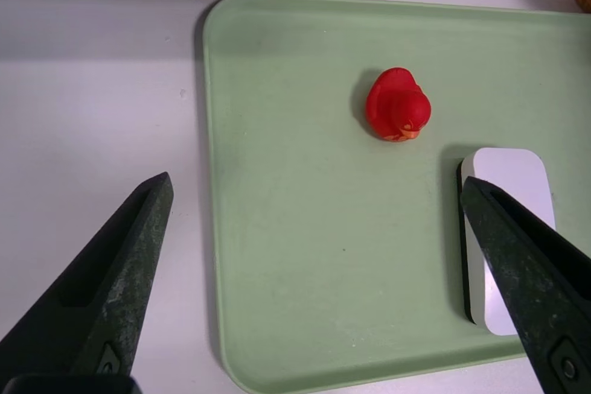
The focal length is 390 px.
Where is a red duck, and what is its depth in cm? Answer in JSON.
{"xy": [398, 105], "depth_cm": 25.4}
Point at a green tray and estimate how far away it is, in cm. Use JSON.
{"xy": [294, 251], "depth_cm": 26.2}
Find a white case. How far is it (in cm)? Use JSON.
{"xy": [511, 179], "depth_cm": 27.2}
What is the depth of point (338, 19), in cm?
29.1
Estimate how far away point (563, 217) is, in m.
0.31
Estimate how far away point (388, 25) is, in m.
0.30
